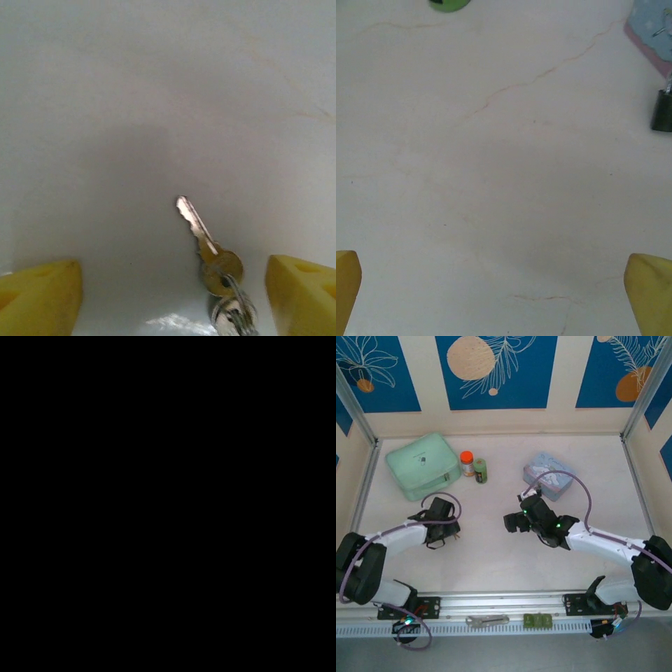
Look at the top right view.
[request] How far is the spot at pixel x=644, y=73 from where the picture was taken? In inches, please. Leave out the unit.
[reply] 9.1
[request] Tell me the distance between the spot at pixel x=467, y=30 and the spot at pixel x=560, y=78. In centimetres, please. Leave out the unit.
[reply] 10.4
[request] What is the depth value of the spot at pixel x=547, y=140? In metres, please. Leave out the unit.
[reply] 0.219
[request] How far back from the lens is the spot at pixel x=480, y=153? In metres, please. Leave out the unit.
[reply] 0.220
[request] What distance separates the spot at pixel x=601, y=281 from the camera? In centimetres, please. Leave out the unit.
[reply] 18.3
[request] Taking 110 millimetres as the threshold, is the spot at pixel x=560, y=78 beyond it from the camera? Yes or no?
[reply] yes
